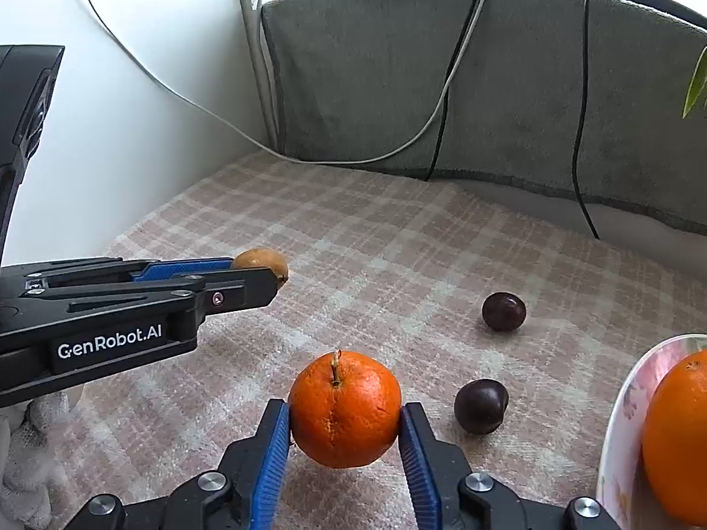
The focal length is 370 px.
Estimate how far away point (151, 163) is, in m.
0.331
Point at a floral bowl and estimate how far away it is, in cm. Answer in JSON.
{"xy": [634, 383], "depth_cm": 11.8}
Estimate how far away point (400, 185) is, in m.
0.319
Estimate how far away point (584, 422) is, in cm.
14.5
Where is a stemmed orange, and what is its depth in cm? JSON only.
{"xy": [345, 416], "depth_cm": 11.2}
